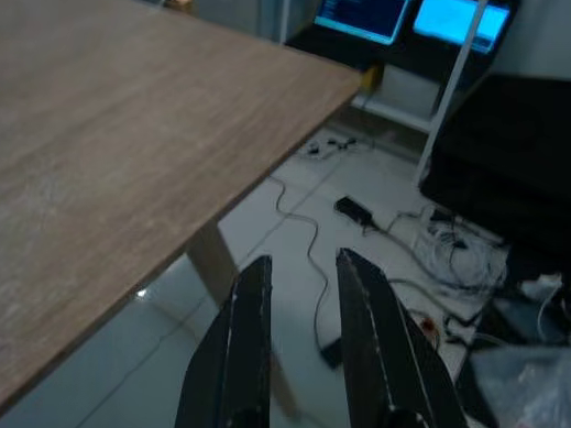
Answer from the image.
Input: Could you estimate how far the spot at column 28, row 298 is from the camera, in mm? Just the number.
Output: 222
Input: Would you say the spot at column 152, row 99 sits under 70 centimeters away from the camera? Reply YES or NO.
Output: YES
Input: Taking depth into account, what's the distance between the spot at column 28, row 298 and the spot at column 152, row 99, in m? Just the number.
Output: 0.19
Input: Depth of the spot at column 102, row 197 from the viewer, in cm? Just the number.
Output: 27
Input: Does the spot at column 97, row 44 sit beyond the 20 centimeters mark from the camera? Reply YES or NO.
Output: YES
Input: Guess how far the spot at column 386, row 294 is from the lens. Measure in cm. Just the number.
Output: 9
